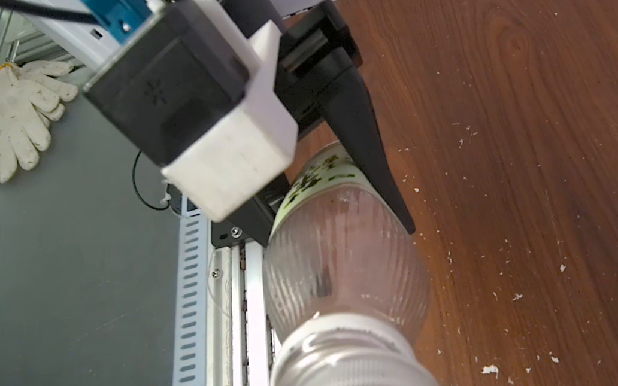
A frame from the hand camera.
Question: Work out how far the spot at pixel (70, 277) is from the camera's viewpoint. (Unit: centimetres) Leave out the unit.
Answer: 54.6

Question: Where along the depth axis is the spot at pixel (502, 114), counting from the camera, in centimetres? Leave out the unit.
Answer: 45.3

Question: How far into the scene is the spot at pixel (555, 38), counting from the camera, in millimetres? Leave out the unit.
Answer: 478

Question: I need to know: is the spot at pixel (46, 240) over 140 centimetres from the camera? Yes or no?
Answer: no

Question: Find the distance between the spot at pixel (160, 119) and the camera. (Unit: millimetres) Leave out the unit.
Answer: 103

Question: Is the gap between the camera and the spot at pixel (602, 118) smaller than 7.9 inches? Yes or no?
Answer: no

